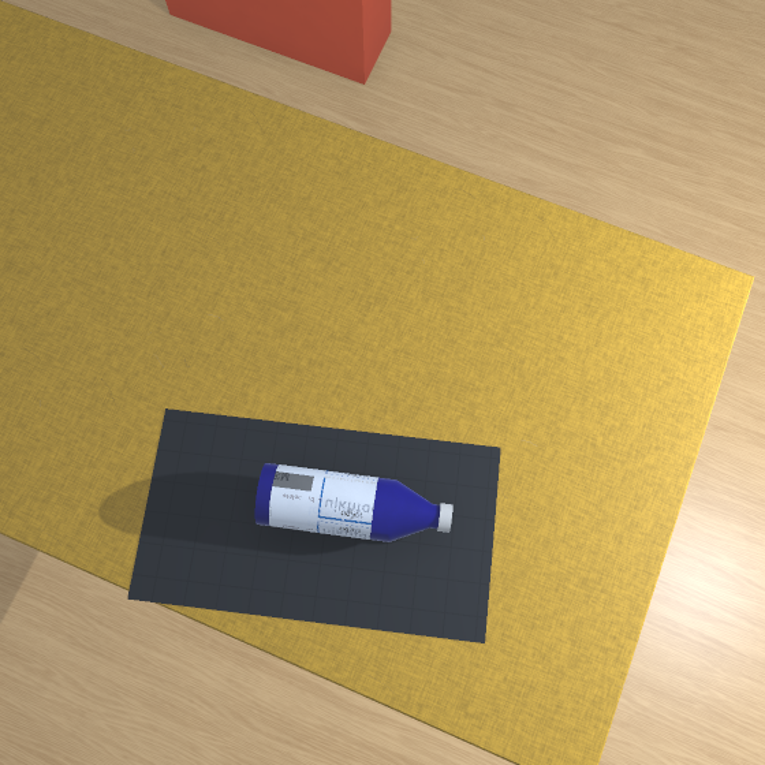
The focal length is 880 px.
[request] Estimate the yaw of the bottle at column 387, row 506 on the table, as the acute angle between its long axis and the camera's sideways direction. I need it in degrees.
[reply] 8
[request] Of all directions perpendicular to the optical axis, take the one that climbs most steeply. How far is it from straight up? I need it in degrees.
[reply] 73
